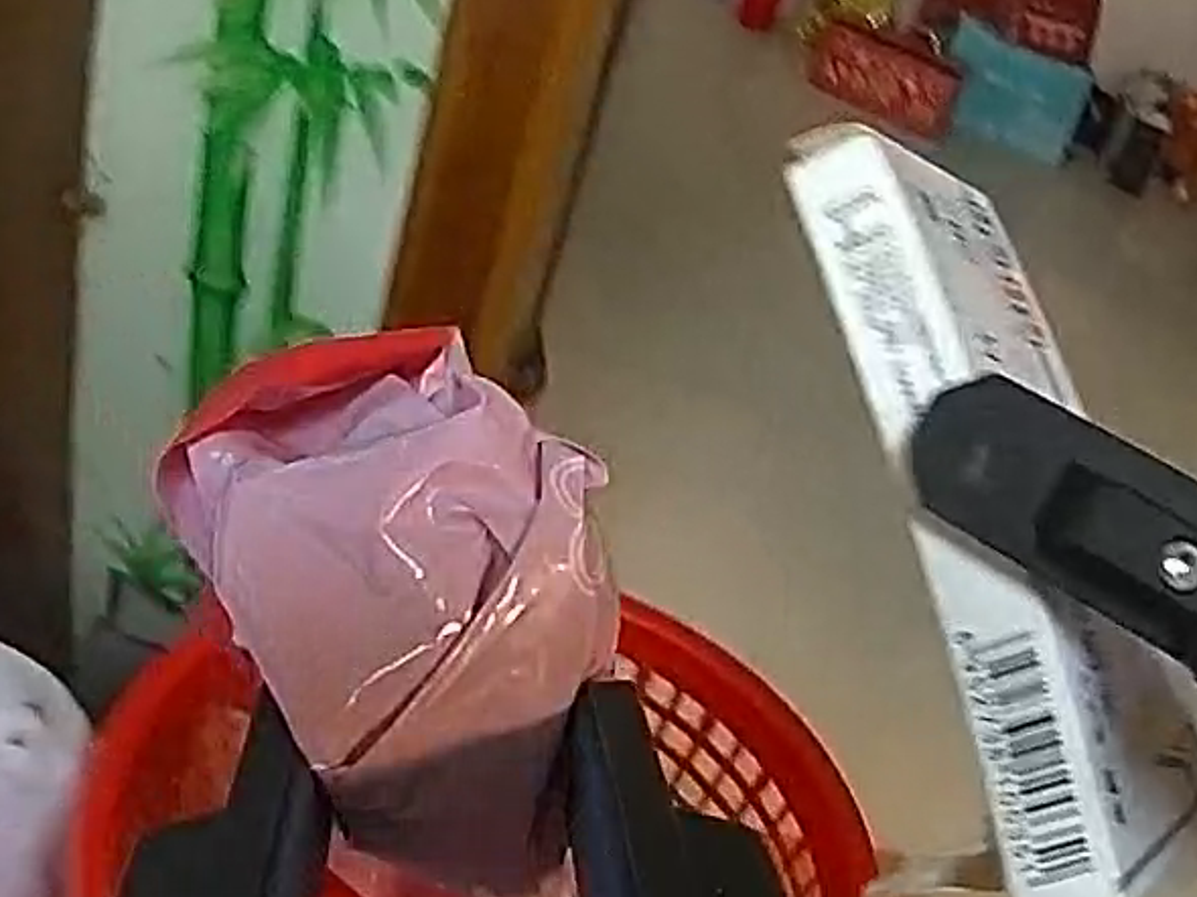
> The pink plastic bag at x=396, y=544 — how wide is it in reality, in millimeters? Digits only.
34
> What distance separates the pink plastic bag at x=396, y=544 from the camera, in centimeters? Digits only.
11.2
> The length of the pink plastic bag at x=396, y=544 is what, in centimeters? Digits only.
5.1
